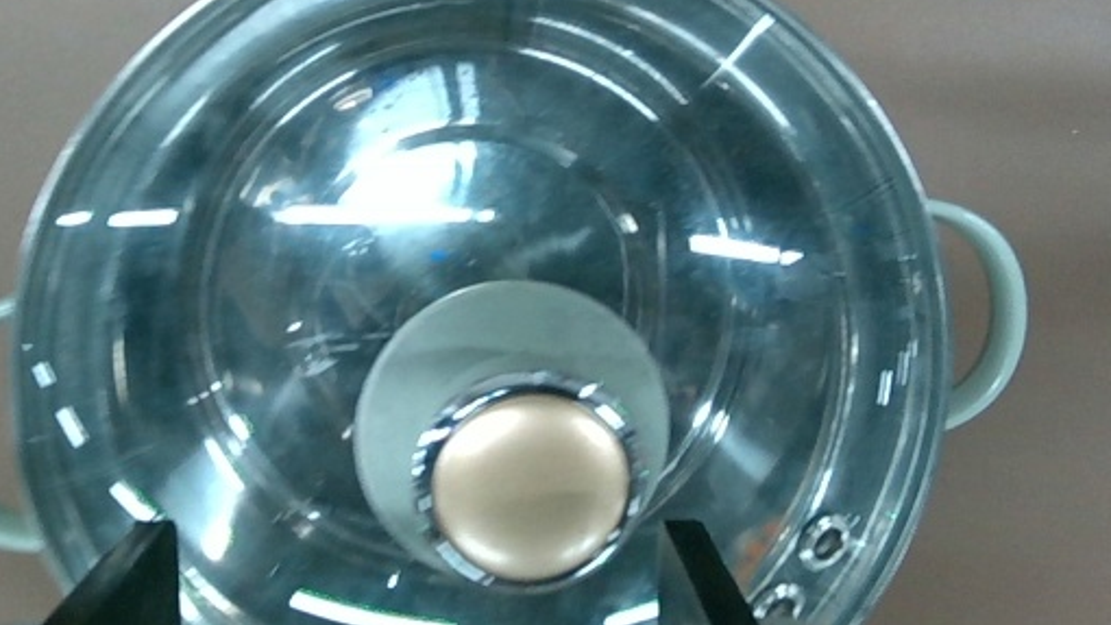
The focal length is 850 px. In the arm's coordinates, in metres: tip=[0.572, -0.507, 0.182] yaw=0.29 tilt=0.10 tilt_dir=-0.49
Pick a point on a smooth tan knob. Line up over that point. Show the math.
Smooth tan knob: pixel (532, 473)
Where the gripper would land: (420, 539)
Error right in the picture ≈ 0.022 m
Error up in the picture ≈ 0.015 m
Picture right, in the arm's axes = (cos(yaw), sin(yaw)) = (cos(0.29), sin(0.29)) = (0.958, 0.286)
Picture up, in the arm's axes = (-sin(yaw), cos(yaw)) = (-0.286, 0.958)
Move = error right × picture right + error up × picture up = 0.022 × (0.958, 0.286) + 0.015 × (-0.286, 0.958) = (0.017, 0.021) m
New position = tip + move = (0.572, -0.507) + (0.017, 0.021) = (0.589, -0.486) m
Length of the move = √(0.017² + 0.021²) = 0.027 m
Lined up to begin with (within 0.02 m)? 0.027 ≥ 0.02, so no
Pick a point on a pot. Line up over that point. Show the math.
Pot: pixel (489, 244)
Where the gripper would land: (420, 539)
Error right in the picture ≈ 0.019 m
Error up in the picture ≈ 0.050 m
Picture right, in the arm's axes = (cos(yaw), sin(yaw)) = (cos(0.29), sin(0.29)) = (0.958, 0.286)
Picture up, in the arm's axes = (-sin(yaw), cos(yaw)) = (-0.286, 0.958)
Move = error right × picture right + error up × picture up = 0.019 × (0.958, 0.286) + 0.050 × (-0.286, 0.958) = (0.004, 0.053) m
New position = tip + move = (0.572, -0.507) + (0.004, 0.053) = (0.576, -0.454) m
Length of the move = √(0.004² + 0.053²) = 0.053 m
Lined up to begin with (within 0.02 m)? 0.053 ≥ 0.02, so no
